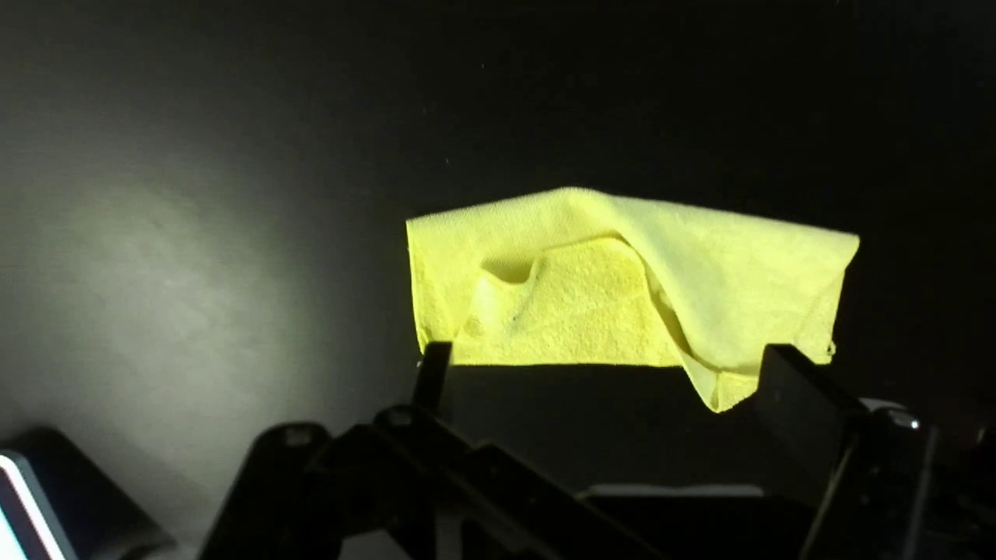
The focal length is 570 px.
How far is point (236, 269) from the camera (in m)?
0.462
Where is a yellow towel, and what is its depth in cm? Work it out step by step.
Location: (569, 274)
Endpoints: (410, 254), (831, 331)
Size in pixels = √((831 - 410)² + (331 - 254)²) = 428 px
Actual size ≈ 36.1 cm
Distance from the camera = focal length × actual size / size in pixels = 570 × 36.1 / 428 = 48.1 cm
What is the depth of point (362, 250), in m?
0.461
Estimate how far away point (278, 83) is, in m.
0.416
